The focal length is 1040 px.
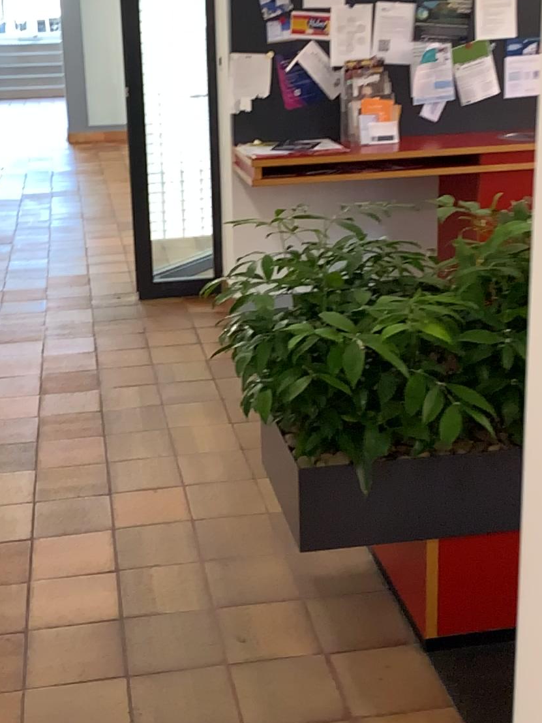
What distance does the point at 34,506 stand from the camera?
347 centimetres

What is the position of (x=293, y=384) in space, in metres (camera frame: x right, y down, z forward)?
(0.05, 0.05, 2.42)

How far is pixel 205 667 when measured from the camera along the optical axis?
8.72 ft

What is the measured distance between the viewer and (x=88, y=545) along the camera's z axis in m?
3.23

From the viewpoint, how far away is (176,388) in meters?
4.48

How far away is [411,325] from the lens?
238cm

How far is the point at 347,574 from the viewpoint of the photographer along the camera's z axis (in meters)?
3.07

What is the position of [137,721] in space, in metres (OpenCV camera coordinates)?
(-0.31, 0.82, 2.47)

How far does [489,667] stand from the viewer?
8.62 feet

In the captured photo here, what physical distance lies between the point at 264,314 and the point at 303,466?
373mm

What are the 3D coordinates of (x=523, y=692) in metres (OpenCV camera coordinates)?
(0.47, 0.61, 2.03)

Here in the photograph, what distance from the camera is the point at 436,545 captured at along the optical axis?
8.69 feet

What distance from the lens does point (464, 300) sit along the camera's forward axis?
250 cm
